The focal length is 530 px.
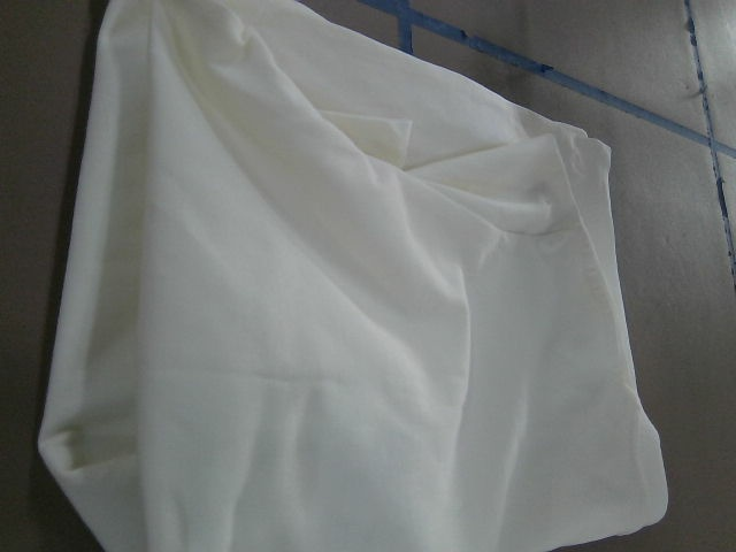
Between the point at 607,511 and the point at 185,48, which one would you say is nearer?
the point at 185,48

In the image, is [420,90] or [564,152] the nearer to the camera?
[420,90]

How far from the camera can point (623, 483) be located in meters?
0.326

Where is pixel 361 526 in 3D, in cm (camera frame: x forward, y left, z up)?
(22.0, 0.3, -10.2)

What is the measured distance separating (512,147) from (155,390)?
243mm

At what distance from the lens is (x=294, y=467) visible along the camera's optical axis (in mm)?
208

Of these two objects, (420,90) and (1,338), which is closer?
(1,338)

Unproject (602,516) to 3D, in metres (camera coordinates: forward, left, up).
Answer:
(0.313, -0.137, -0.140)

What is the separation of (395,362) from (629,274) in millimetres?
240

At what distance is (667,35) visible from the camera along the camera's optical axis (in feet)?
1.700

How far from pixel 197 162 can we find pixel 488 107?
0.596ft

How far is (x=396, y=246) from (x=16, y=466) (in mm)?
170

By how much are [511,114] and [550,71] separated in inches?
3.29

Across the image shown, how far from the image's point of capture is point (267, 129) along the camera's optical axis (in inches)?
8.93

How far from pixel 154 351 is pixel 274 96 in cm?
11.5

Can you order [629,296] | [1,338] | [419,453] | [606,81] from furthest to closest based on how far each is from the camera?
[606,81]
[629,296]
[419,453]
[1,338]

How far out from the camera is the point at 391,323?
25.3 centimetres

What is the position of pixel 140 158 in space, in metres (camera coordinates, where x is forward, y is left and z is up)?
(0.205, 0.087, 0.046)

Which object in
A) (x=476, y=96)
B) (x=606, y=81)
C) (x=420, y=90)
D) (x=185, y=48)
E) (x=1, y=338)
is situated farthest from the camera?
(x=606, y=81)

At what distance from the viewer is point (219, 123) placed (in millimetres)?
219

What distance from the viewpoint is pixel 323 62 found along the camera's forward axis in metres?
0.257

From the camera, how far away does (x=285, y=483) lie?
20.5 cm

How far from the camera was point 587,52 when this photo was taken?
0.420 metres
